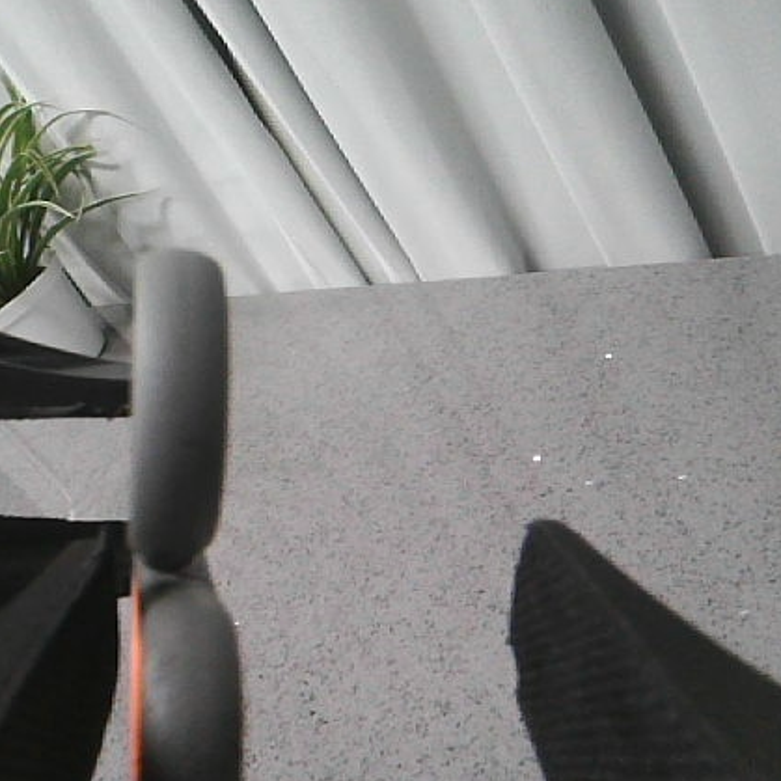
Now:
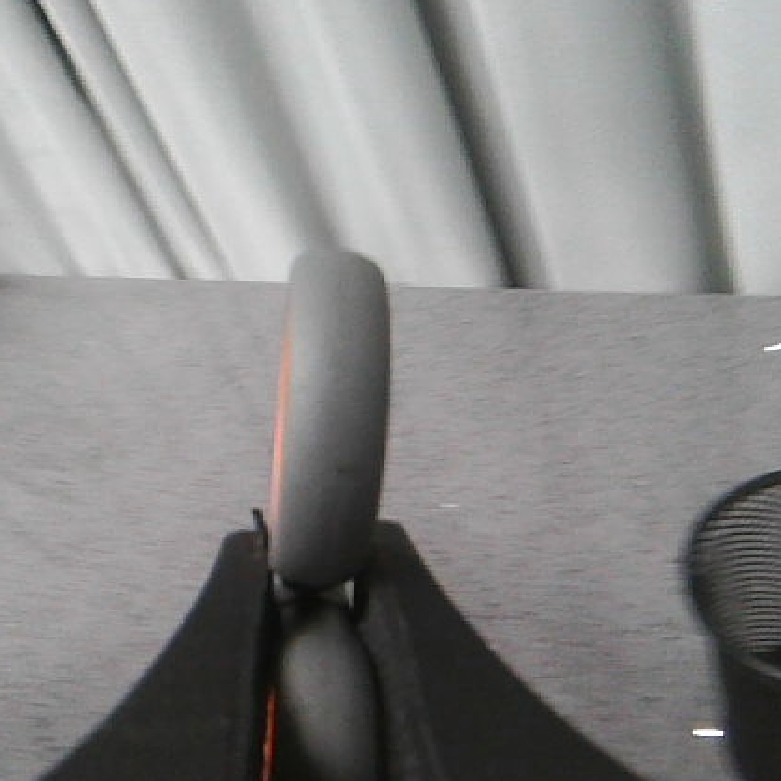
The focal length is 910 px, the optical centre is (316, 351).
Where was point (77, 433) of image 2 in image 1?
[289, 437]
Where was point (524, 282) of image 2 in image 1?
[728, 251]
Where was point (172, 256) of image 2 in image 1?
[360, 264]
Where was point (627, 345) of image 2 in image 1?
out of view
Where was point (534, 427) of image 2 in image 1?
[762, 393]
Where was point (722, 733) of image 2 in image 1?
out of view
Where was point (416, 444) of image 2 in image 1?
[635, 420]
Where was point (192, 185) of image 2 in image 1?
[375, 193]
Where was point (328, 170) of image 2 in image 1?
[510, 161]
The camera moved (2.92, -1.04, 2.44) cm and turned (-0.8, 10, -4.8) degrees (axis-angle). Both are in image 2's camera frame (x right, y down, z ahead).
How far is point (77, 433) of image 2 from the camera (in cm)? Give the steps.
Same point in image 1: (289, 437)
Lens distortion: small
With the camera's turn undone = (289, 437) rotated by (0.8, -10, 4.8) degrees = (121, 417)
Parallax in x = 121 - 77 = 44 px
Pixels from centre = 121 - 316 = -195 px
Depth = (focal length · move right - pixels from centre · move ahead) / parallax = (910 · 2.92 - (-195) · 2.44) / 44 = (2657.2 - (-475.8)) / 44 = 3133 / 44 = 71.2 cm
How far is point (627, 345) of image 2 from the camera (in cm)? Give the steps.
Same point in image 1: out of view, so can't triangulate
Depth by eye ≈ 55.6 cm
